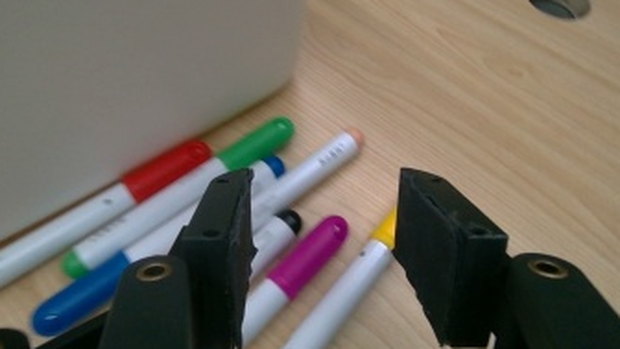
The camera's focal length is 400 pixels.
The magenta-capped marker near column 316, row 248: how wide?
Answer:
Looks like 15 millimeters.
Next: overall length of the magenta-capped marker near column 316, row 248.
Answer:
45 millimeters or so.
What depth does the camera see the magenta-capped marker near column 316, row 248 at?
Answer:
Its depth is about 189 millimeters.
